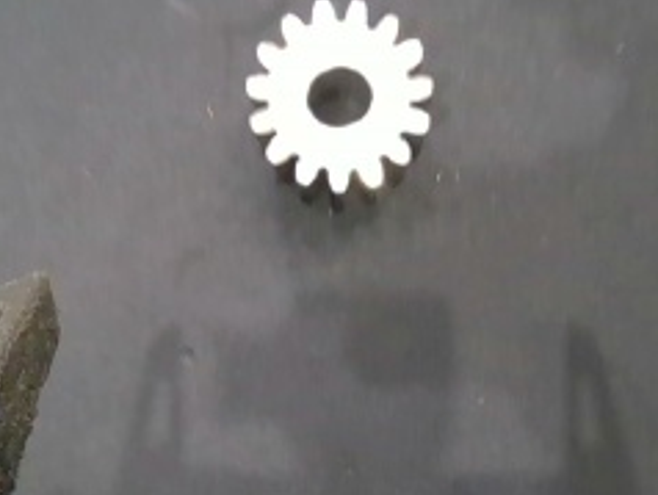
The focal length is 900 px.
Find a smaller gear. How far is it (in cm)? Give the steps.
Location: (341, 92)
Endpoints: (279, 164), (397, 33)
Span in the image = √((397 − 279)² + (164 − 33)²) = 176 px
Real span ≈ 3.9 cm
Depth = focal length × real span ÷ span in the image = 900 × 3.9 ÷ 176 = 19.9 cm
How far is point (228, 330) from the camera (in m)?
0.230
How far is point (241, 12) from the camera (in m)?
0.227
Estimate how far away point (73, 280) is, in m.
0.231
